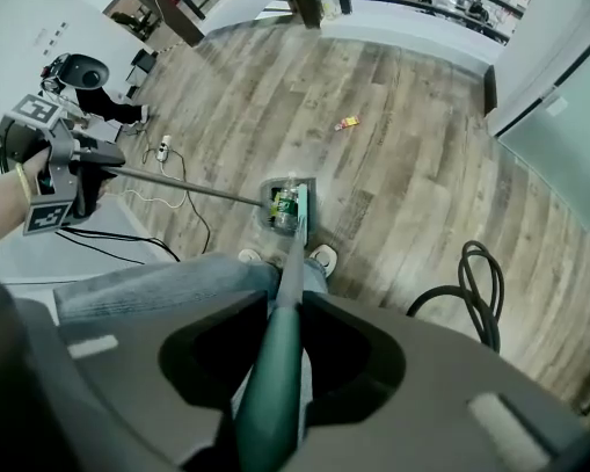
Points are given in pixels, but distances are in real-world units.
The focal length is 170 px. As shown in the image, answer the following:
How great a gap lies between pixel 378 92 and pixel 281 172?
652 millimetres

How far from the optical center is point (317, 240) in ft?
2.598

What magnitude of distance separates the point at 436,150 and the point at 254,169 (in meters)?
0.895

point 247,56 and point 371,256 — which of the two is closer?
point 371,256

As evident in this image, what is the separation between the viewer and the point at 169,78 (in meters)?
1.203

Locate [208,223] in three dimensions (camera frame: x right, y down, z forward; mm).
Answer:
(-520, -67, 985)

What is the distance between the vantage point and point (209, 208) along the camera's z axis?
3.216 feet

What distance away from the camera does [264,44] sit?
0.832 meters

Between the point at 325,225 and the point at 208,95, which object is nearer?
the point at 325,225

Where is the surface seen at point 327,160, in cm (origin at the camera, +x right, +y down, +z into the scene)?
(15.4, -34.5, 75.9)

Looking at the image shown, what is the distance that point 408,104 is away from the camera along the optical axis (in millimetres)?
622

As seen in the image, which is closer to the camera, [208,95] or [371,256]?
[371,256]

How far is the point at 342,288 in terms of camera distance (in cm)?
76.7

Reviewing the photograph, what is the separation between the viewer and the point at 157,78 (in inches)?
51.91

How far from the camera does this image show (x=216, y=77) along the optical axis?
38.22 inches

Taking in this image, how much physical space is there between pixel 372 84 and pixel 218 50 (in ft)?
4.755

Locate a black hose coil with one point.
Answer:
(479, 287)

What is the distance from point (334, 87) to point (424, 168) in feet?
2.016
